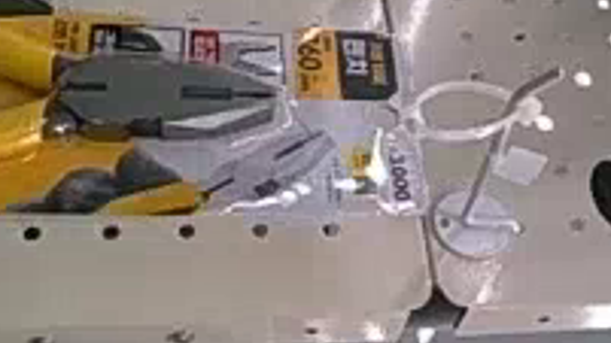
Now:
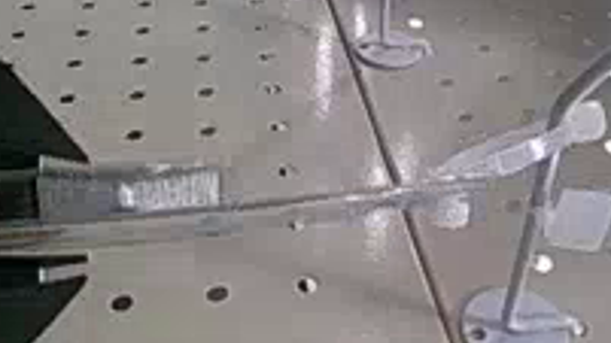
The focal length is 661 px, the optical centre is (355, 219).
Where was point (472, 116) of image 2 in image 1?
[473, 35]
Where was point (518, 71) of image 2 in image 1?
out of view
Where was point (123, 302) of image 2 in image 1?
hidden
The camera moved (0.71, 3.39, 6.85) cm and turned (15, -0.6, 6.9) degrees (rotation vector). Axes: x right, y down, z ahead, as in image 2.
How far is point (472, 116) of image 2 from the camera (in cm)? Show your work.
Same point in image 1: (473, 35)
Lens distortion: small
Corrected for the turn = (473, 35) rotated by (-15, 0.6, -6.9) degrees = (463, 199)
Disparity in y = 199 - 116 = 83 px
Pixels from centre = 199 - 219 = -20 px
Depth = (focal length * move down - pixels from centre * move ahead) / disparity = (661 * 3.39 - (-20) * 6.85) / 83 = (2240.79 - (-137)) / 83 = 2377.79 / 83 = 28.6 cm
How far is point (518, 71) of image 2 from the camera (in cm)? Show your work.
Same point in image 1: out of view, so can't triangulate
Estimated depth ≈ 32.0 cm
